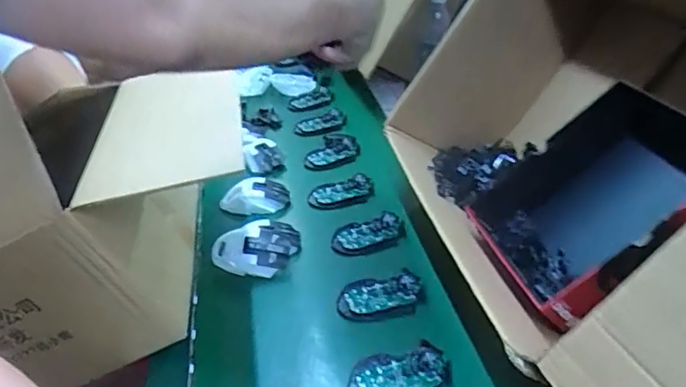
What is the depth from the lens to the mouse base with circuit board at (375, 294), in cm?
69.8
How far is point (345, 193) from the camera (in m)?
0.909
